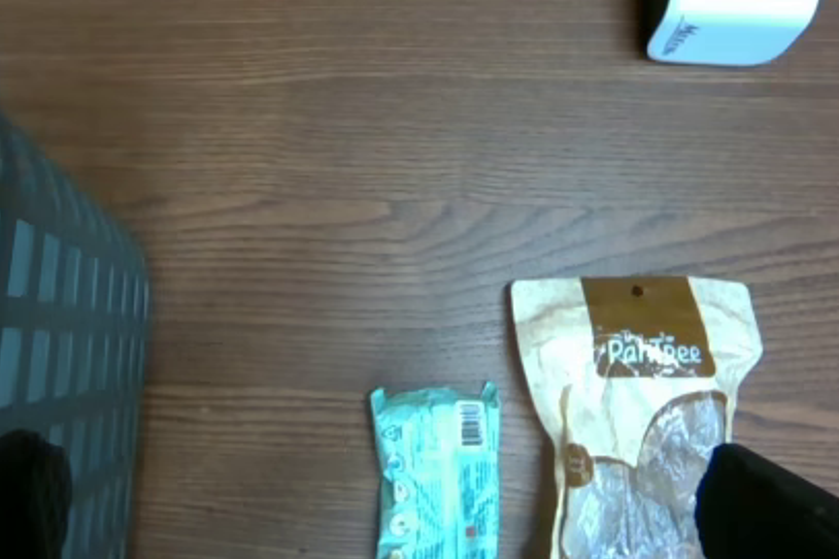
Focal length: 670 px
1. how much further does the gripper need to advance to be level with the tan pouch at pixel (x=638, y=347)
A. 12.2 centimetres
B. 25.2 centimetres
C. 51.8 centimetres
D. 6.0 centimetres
B.
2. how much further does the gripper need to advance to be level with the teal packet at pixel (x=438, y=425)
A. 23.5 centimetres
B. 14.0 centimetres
A.
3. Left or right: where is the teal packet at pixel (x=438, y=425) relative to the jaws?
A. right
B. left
A.
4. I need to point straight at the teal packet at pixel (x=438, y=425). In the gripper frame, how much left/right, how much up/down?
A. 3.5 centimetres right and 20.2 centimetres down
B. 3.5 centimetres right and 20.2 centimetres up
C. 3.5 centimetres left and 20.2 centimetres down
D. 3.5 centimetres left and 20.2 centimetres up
A.
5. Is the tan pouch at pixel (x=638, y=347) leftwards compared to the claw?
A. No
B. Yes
A.
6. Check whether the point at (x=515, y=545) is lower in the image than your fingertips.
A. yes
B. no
A.
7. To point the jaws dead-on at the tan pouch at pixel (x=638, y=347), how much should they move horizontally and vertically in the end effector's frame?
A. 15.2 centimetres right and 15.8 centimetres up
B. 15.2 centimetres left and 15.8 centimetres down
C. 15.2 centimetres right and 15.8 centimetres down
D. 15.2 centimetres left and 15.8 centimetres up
C.
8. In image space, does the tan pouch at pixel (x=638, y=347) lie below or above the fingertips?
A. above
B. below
A.
